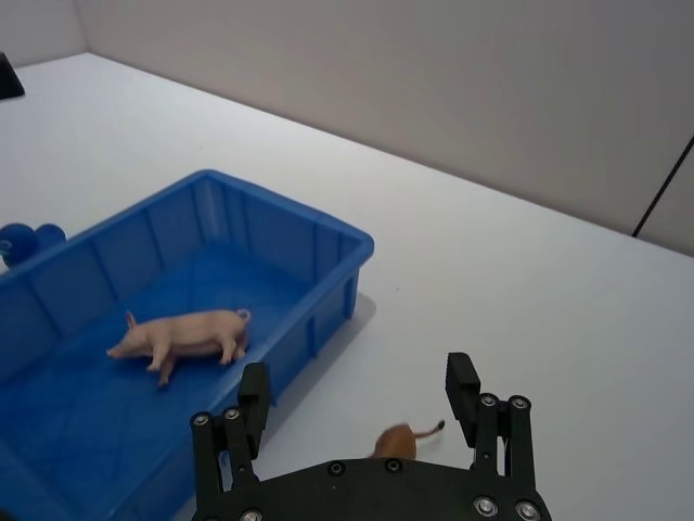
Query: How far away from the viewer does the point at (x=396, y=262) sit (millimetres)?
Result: The point at (x=396, y=262) sits about 403 millimetres away.
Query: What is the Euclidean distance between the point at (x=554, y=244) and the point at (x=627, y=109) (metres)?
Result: Close to 0.142 metres.
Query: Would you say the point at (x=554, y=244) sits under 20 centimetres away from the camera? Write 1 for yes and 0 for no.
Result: 0
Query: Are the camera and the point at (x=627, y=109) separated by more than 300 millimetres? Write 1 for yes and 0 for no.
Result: 1
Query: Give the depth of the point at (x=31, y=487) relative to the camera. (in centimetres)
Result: Looks like 17.8 centimetres.
